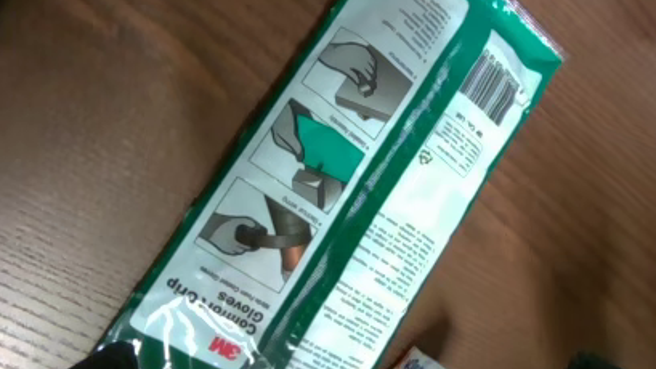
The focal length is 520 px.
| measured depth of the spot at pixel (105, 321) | 25.6 cm |
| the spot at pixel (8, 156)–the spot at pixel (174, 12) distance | 10.0 cm |
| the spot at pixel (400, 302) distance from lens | 29.6 cm |
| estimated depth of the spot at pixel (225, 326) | 26.1 cm |
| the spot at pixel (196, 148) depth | 26.4 cm |
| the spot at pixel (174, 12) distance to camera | 25.7 cm |
